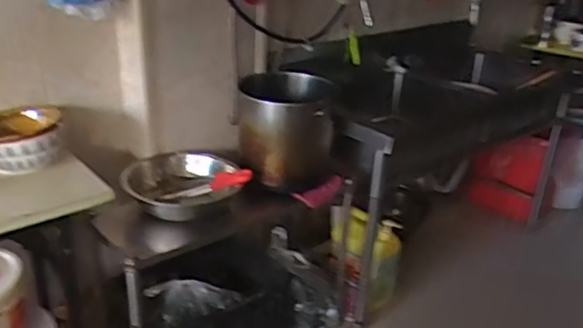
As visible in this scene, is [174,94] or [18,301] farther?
[174,94]

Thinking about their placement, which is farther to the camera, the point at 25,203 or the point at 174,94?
the point at 174,94

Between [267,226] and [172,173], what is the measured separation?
409 mm

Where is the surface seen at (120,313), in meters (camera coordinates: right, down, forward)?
(-0.529, 0.461, 1.742)

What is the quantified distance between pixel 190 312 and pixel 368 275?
2.122 ft

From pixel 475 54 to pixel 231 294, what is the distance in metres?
1.610

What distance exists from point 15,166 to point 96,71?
39.8 centimetres

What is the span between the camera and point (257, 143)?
1737mm

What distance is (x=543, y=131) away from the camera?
102.97 inches

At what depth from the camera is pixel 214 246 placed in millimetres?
1745

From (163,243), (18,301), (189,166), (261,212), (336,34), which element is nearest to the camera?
(18,301)

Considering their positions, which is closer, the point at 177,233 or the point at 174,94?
the point at 177,233

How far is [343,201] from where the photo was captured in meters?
2.269

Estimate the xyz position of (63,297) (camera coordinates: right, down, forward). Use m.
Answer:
(-0.666, 0.391, 1.642)

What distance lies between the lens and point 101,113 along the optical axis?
172.7 centimetres

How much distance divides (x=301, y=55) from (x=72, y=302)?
3.479ft

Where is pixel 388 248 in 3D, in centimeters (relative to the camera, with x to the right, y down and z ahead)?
(35.1, 30.7, 209.0)

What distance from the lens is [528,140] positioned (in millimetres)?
2578

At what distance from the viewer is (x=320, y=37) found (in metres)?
2.092

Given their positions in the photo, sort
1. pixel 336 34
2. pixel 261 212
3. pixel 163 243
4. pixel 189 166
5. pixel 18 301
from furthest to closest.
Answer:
pixel 336 34 > pixel 261 212 > pixel 189 166 > pixel 163 243 > pixel 18 301

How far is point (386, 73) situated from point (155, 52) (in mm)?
876

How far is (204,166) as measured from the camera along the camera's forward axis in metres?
1.733

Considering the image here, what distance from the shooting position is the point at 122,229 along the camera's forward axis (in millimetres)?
1526
